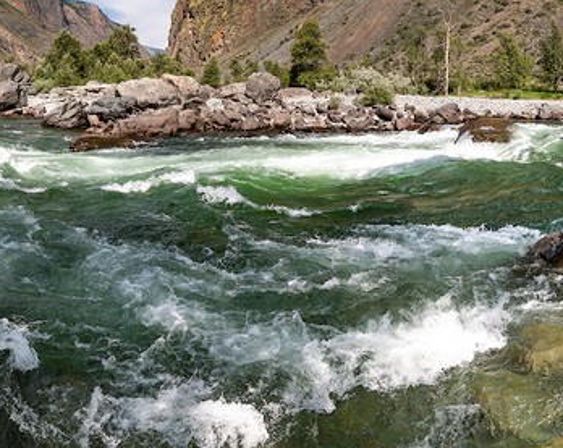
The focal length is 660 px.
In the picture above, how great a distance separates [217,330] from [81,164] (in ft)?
60.6

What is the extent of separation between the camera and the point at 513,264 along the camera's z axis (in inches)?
507

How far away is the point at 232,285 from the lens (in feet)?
40.1

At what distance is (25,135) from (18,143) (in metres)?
4.73

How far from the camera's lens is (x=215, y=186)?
21849 millimetres

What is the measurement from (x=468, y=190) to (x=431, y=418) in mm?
14930

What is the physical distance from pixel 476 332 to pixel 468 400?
1784 mm

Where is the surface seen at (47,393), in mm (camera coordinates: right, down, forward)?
(-3005, 2177, 8145)

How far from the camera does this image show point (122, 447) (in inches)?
285

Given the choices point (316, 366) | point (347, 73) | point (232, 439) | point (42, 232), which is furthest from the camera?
point (347, 73)

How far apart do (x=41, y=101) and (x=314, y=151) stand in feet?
121

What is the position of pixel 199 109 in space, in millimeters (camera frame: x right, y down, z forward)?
(-5737, -7899, 45169)

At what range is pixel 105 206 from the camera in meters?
18.6

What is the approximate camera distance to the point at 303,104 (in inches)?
2091

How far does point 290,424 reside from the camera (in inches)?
306

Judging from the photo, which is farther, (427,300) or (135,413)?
(427,300)

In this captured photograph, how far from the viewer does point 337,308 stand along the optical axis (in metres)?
11.0

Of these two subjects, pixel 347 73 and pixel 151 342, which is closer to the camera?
pixel 151 342

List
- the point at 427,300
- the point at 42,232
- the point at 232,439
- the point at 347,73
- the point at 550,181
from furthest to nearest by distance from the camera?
the point at 347,73 > the point at 550,181 > the point at 42,232 > the point at 427,300 > the point at 232,439

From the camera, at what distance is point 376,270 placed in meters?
12.8

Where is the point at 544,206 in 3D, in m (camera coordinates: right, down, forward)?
(7.35, -0.49, 19.27)

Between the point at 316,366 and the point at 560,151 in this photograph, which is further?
the point at 560,151

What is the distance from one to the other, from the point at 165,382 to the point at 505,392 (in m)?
4.26
